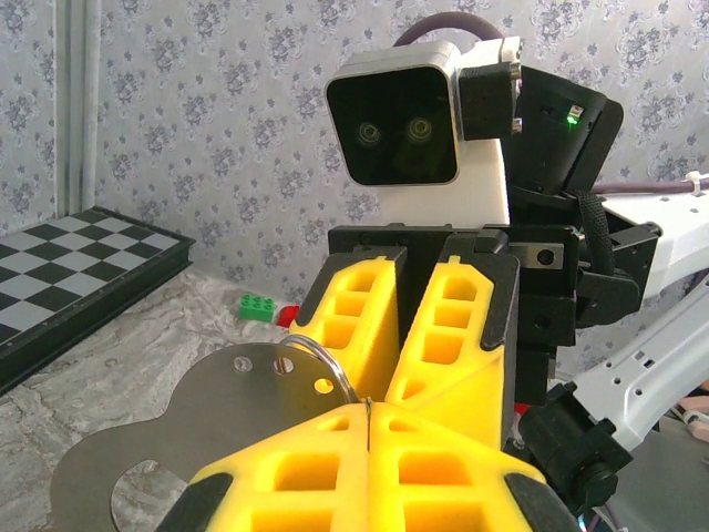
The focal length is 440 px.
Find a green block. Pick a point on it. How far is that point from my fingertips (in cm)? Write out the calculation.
Where the fingertips would meet: pixel (366, 430), depth ≈ 9.3 cm
Green block: pixel (255, 307), depth ≈ 62.2 cm
Forward = object depth - fingertip depth = 62.2 - 9.3 = 52.9 cm
Right of the fingertips ≈ -15.1 cm
Down from the fingertips ≈ 2.3 cm
Distance = sqrt(forward^2 + right^2 + down^2) = sqrt(52.9^2 + (-15.1)^2 + 2.3^2) = 55.1 cm
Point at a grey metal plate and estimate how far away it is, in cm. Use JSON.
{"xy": [225, 407], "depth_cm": 9.9}
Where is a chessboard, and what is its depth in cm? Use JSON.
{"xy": [74, 270], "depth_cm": 53.3}
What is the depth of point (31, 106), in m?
0.632
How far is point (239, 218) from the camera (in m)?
0.735
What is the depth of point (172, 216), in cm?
75.3
